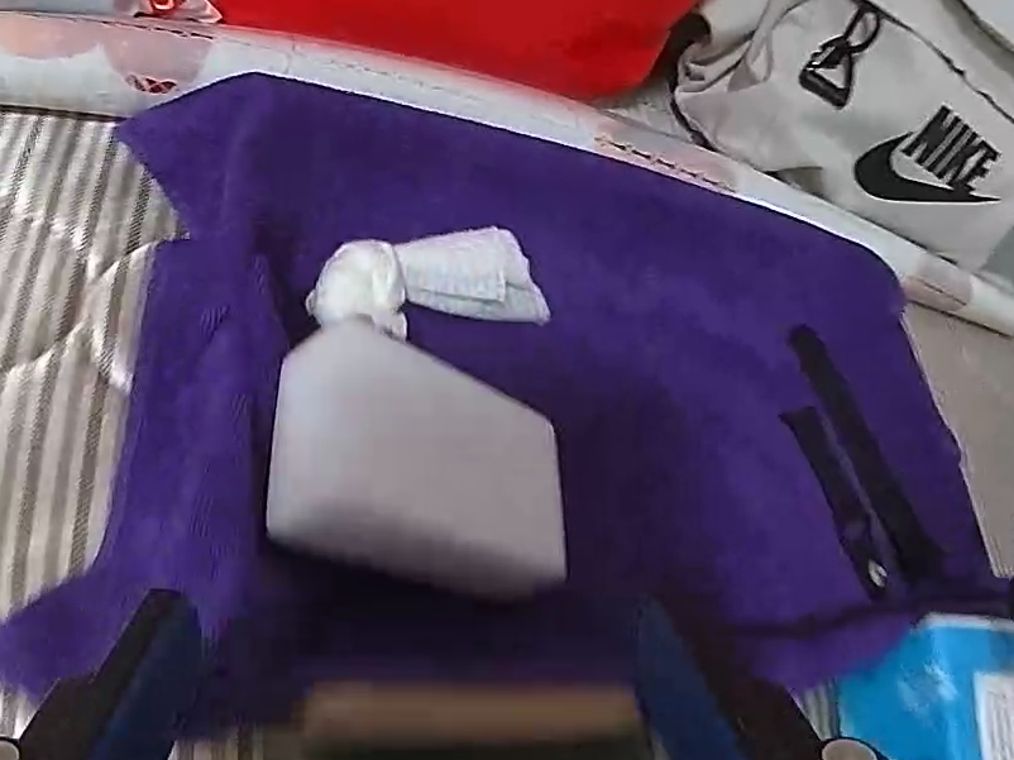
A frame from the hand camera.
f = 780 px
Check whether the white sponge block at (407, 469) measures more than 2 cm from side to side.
yes

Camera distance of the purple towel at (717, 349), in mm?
327

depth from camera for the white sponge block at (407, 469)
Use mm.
182

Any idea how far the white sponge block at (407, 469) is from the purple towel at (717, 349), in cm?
20.1

